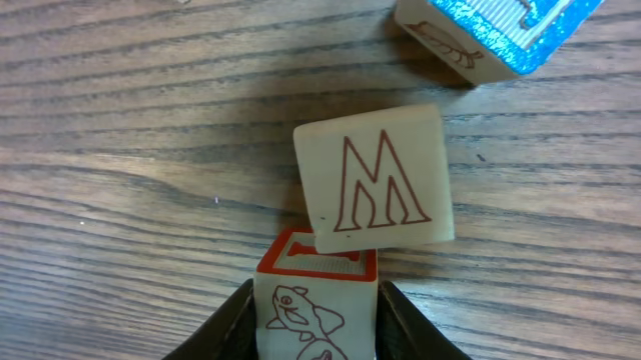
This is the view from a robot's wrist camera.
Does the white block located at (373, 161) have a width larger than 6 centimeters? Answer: No
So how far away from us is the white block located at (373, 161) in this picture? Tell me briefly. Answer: About 6.7 centimeters.
